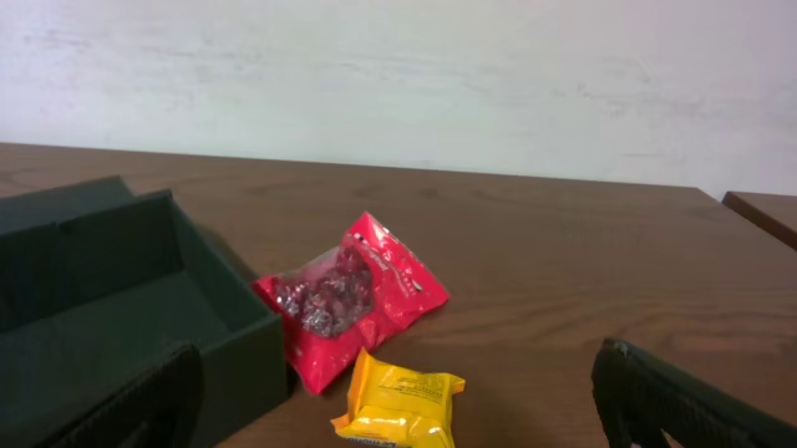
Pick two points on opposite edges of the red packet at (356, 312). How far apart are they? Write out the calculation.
Physical span: about 8.5 cm
Edges: (317, 258), (379, 344)
Span in the image = sqrt((379 - 317)^2 + (344 - 258)^2) = 106 px
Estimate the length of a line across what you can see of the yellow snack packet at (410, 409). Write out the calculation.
Physical span: about 6.6 cm
Edges: (349, 392), (449, 421)
Span in the image = sqrt((449 - 349)^2 + (421 - 392)^2) = 104 px
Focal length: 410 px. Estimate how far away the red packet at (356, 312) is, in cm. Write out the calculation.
Distance = focal length * physical span / span in the image = 410 * 8.5 / 106 = 32.9 cm
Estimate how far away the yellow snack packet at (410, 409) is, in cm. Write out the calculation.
Distance = focal length * physical span / span in the image = 410 * 6.6 / 104 = 26.0 cm
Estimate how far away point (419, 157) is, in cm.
62.0
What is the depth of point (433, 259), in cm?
42.5
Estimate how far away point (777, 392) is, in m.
0.31
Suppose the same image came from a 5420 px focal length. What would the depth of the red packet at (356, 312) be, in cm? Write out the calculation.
Distance = focal length * physical span / span in the image = 5420 * 8.5 / 106 = 434.6 cm
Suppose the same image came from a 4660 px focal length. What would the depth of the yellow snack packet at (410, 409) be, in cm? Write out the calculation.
Distance = focal length * physical span / span in the image = 4660 * 6.6 / 104 = 295.7 cm
